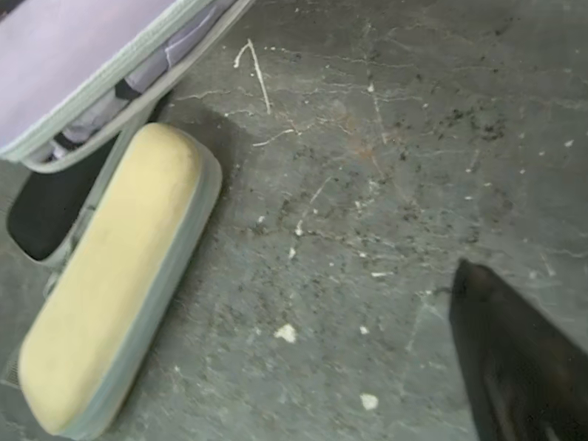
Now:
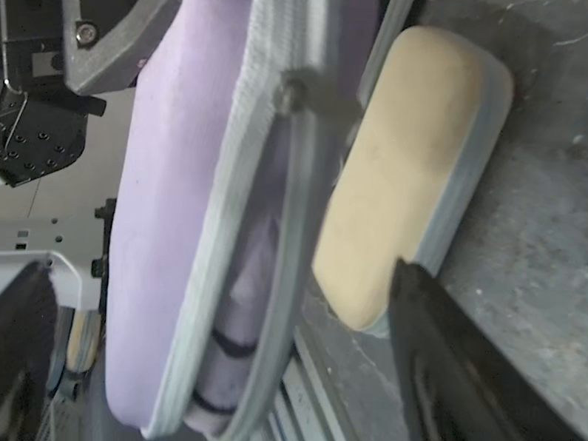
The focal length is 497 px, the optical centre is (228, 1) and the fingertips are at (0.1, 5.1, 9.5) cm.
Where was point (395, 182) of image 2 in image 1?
[118, 265]
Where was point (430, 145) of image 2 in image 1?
[153, 226]
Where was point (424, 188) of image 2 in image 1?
[143, 267]
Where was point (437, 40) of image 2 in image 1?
[170, 133]
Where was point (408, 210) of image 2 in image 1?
[126, 292]
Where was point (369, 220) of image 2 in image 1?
[88, 308]
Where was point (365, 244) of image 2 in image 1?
[81, 333]
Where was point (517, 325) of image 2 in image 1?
[204, 392]
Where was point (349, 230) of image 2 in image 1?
[67, 320]
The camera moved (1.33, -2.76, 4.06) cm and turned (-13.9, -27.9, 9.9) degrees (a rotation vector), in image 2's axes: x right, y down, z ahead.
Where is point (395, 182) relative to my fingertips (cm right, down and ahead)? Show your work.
Match in image 1: (118, 265)
Lens distortion: small, but non-square pixels can throw off triangulation
Estimated depth ≈ 28.7 cm
Right of the camera ≈ 9.7 cm
Down from the camera ≈ 9.8 cm
From the fingertips = (right, down, depth) - fingertips = (9.7, 9.8, 28.7) - (0.1, 5.1, 9.5) = (9.6, 4.7, 19.2) cm
Between the fingers? no
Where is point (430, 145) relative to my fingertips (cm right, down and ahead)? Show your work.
Match in image 1: (153, 226)
Lens distortion: small, but non-square pixels can throw off triangulation
Estimated depth ≈ 27.3 cm
Right of the camera ≈ 11.1 cm
Down from the camera ≈ 7.4 cm
From the fingertips = (right, down, depth) - fingertips = (11.1, 7.4, 27.3) - (0.1, 5.1, 9.5) = (11.0, 2.3, 17.8) cm
Between the fingers? no
